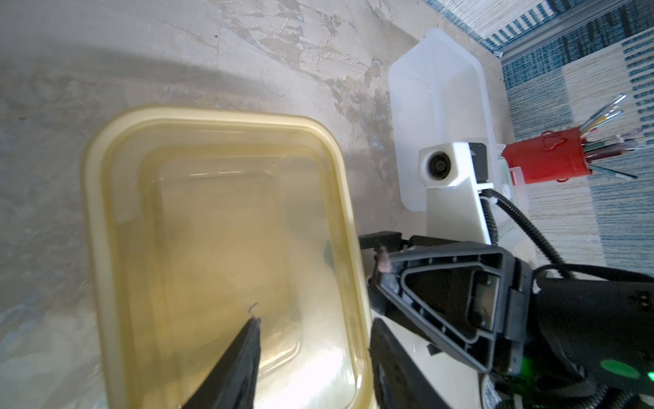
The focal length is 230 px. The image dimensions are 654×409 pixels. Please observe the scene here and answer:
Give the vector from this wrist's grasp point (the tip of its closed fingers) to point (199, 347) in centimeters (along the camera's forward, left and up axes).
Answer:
(4.6, 7.2, -3.6)

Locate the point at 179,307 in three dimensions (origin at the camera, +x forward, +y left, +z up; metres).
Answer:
(0.139, 0.083, -0.062)

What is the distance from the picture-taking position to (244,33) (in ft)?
0.615

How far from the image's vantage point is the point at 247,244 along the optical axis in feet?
0.546

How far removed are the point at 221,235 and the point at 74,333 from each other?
8.1cm

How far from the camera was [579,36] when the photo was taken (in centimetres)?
51.9

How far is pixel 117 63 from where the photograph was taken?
13.9 centimetres

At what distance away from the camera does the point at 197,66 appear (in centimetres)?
16.5

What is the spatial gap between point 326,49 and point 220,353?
0.264 metres

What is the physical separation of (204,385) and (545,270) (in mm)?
204

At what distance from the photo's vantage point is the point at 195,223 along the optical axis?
15.0 centimetres

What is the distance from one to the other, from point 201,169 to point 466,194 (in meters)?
0.180

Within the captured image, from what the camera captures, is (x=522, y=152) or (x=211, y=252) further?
(x=522, y=152)

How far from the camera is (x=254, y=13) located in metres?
0.195

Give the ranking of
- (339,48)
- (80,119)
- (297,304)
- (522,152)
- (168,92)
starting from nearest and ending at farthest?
(80,119)
(168,92)
(297,304)
(339,48)
(522,152)

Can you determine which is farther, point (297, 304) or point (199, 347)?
point (297, 304)

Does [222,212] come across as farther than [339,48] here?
No

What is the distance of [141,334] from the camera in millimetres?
128

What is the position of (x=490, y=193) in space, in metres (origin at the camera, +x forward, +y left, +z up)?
(0.160, -0.122, 0.003)

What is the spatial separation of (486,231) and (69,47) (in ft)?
0.884

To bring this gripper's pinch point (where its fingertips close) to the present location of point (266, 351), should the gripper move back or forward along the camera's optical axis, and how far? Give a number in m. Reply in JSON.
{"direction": "forward", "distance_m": 0.068}

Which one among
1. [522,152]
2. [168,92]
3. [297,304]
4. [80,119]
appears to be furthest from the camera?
[522,152]

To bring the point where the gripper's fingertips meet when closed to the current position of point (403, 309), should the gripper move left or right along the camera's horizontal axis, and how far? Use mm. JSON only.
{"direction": "right", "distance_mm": 49}

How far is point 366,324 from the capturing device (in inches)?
5.32

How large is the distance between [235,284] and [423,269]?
0.122 metres

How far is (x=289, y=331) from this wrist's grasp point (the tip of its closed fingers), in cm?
9.3

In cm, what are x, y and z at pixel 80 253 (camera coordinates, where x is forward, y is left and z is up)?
(12.0, 12.4, -2.7)
